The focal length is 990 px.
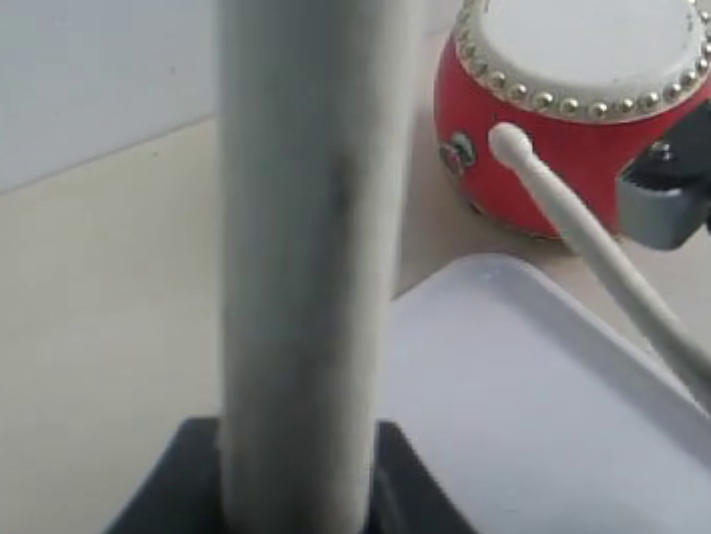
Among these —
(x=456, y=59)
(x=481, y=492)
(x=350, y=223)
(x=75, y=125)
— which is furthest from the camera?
(x=75, y=125)

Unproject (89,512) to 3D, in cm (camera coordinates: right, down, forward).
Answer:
(-12.6, 11.7, 46.8)

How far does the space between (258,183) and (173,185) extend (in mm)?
546

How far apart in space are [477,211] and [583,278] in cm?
7.3

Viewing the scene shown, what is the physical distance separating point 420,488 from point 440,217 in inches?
19.14

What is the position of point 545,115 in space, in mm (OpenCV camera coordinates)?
(94, -75, 495)

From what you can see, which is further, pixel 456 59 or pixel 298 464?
pixel 456 59

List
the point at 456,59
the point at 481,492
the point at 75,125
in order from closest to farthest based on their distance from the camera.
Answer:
1. the point at 481,492
2. the point at 456,59
3. the point at 75,125

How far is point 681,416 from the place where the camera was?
0.49m

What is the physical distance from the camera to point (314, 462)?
0.280 ft

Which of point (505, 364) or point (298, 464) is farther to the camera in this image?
point (505, 364)

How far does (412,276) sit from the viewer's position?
1.816ft

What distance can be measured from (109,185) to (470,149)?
22.8 cm

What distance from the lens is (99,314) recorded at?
1.783 ft

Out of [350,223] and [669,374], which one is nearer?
[350,223]

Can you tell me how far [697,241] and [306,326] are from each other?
20.49 inches

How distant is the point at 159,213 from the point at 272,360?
0.53 metres

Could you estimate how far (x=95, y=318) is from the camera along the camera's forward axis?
54.1 centimetres

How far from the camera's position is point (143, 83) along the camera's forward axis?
1.978 feet

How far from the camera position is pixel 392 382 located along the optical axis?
509mm

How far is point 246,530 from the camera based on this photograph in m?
0.09

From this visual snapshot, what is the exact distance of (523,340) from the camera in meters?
0.52

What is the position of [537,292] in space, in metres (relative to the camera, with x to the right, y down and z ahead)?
(0.097, 0.013, 0.539)
